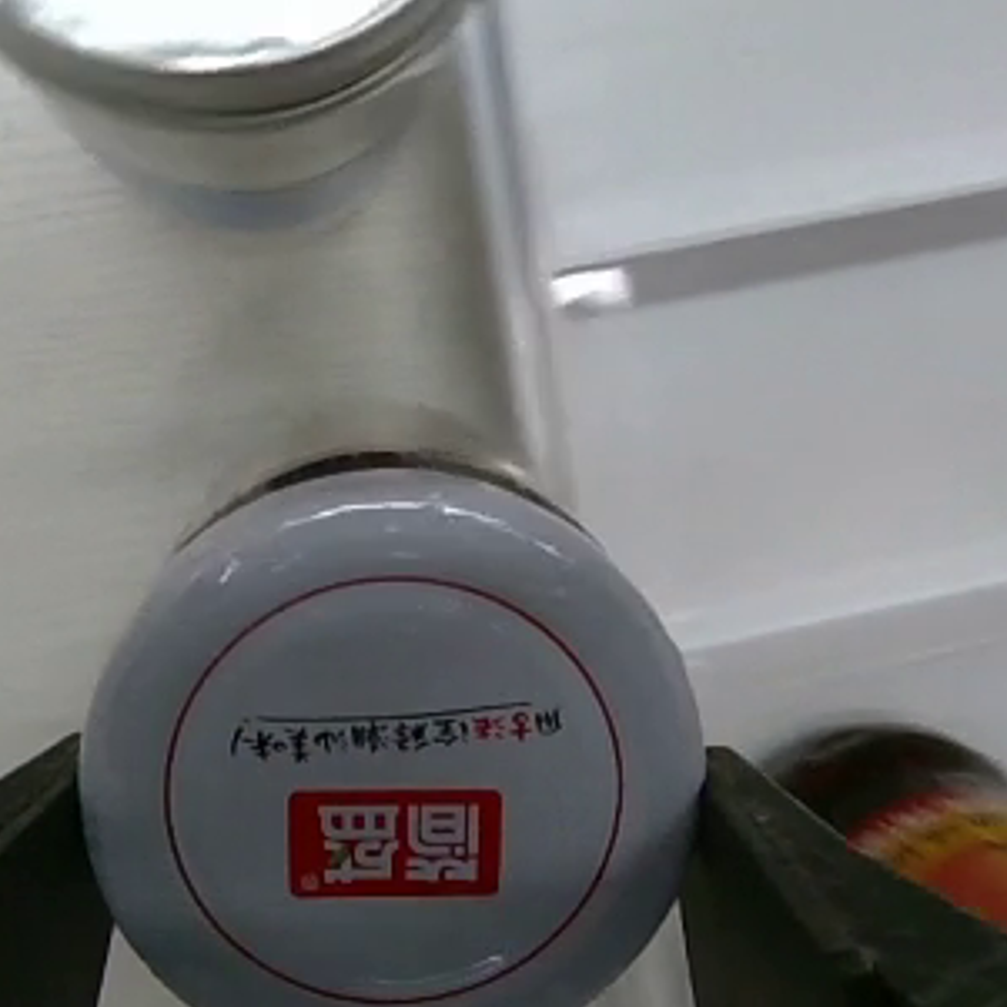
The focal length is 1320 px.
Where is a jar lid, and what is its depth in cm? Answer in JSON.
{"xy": [393, 764], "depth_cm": 12.5}
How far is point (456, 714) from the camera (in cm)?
12.4
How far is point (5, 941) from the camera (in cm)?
10.9
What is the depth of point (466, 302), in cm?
25.4
